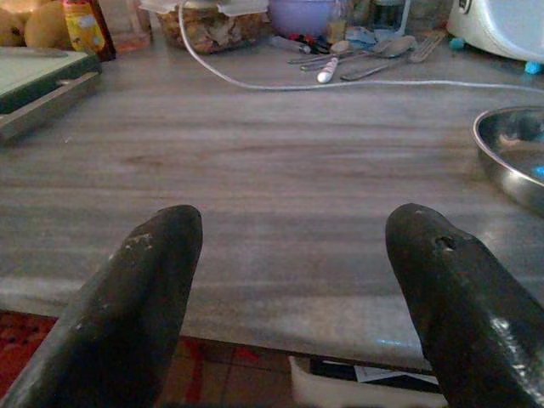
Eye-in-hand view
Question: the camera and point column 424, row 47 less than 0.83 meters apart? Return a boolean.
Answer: true

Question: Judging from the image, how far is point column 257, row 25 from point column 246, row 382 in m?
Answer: 0.717 meters

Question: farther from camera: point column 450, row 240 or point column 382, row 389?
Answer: point column 382, row 389

